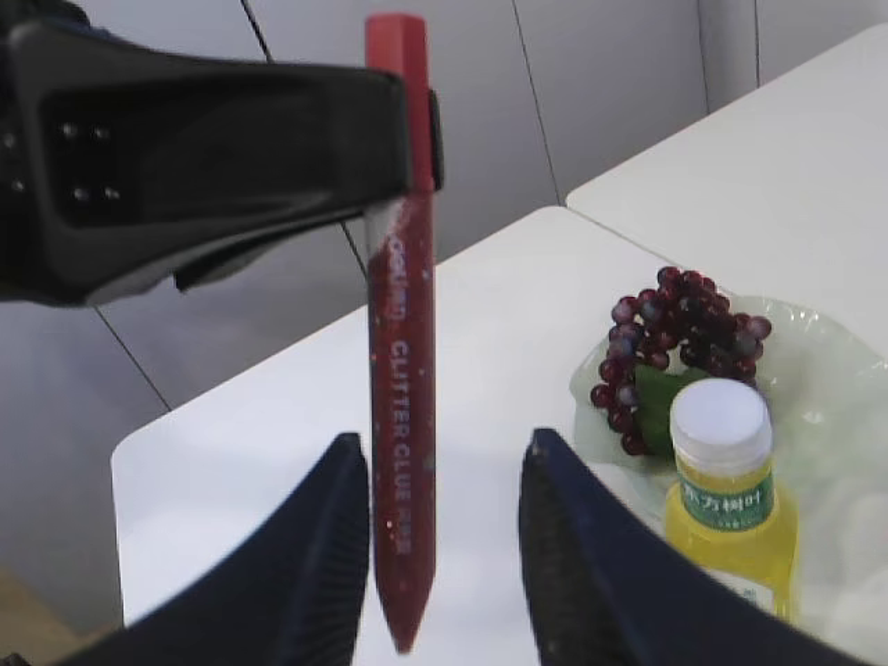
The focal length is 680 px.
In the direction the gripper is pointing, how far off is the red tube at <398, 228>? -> 1.8 centimetres in the pointing direction.
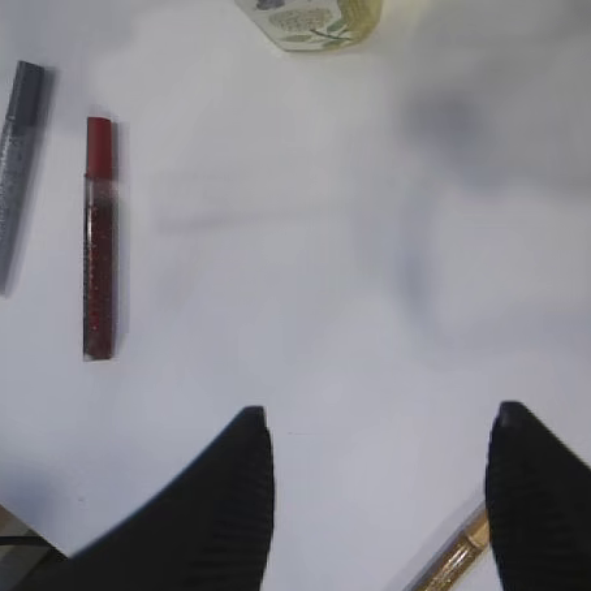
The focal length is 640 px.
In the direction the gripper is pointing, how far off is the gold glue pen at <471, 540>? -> 13.7 centimetres in the pointing direction.
